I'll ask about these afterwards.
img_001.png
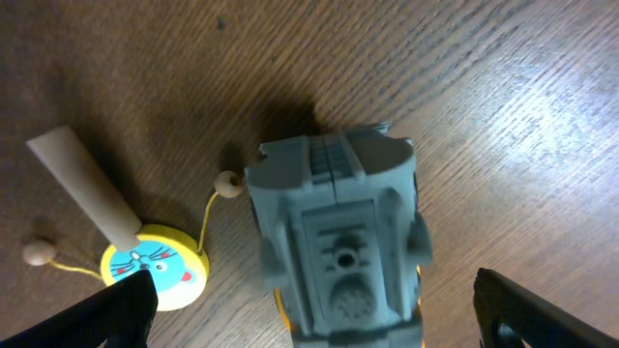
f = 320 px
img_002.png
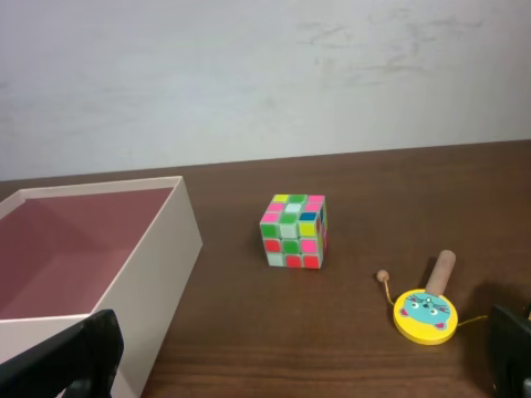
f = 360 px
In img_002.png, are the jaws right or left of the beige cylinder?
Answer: left
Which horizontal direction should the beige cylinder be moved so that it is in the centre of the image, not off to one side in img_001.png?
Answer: right
